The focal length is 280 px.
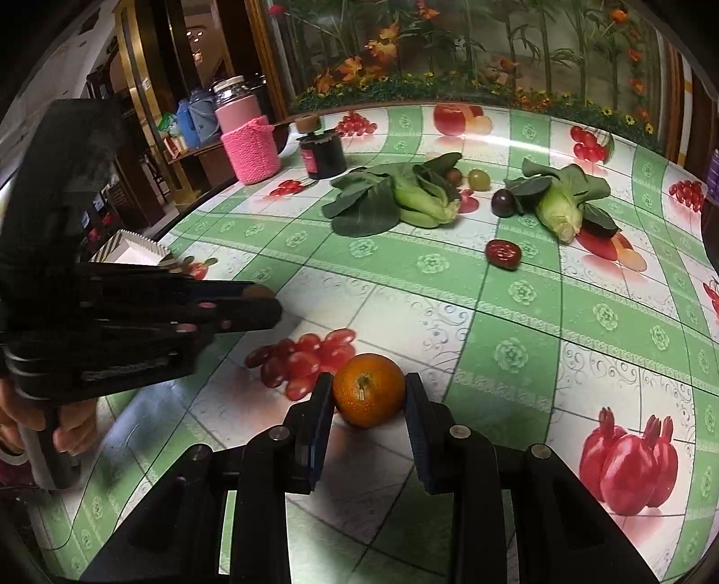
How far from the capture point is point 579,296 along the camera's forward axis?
0.153 metres

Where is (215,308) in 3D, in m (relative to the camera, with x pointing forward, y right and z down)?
(0.115, -0.070, 0.000)

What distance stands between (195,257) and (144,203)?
3.791m

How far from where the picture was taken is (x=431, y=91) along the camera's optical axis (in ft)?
2.751

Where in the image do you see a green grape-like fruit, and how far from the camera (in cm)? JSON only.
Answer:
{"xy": [479, 179], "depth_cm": 25.2}

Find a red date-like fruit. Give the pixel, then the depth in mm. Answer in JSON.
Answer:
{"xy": [503, 254], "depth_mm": 170}

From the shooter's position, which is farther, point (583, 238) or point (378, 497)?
point (583, 238)

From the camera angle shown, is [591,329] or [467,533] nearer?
[467,533]

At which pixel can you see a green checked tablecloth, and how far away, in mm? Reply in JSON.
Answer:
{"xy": [517, 342], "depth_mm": 142}

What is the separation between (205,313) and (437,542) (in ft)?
0.463

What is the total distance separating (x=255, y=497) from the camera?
0.168 feet

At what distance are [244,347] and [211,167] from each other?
1645mm

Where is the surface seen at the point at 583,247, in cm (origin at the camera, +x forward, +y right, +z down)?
(18.5, 19.3, -5.5)

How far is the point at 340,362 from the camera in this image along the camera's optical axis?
153 millimetres

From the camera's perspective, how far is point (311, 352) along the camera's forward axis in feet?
0.526

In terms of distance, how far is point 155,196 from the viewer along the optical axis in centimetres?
268.3

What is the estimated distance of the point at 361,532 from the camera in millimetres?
92

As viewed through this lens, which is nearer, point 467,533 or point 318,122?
point 467,533

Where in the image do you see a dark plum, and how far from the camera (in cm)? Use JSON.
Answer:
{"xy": [503, 202], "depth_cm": 21.4}

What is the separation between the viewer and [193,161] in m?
1.524

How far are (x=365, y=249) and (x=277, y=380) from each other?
0.121 m
